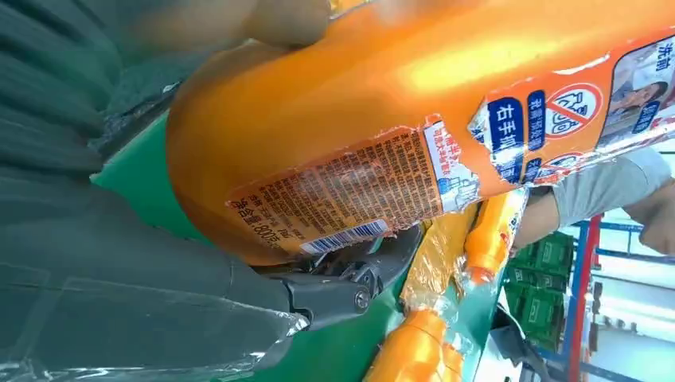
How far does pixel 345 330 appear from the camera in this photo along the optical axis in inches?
14.18

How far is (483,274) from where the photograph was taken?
0.555 metres

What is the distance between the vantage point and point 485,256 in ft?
1.807

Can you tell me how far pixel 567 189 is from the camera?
2.356ft

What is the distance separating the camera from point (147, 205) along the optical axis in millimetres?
200

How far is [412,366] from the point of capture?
0.357 m

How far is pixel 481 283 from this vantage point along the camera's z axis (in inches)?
22.01

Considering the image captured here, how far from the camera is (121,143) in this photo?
0.189m

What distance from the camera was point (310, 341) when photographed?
31.8 cm
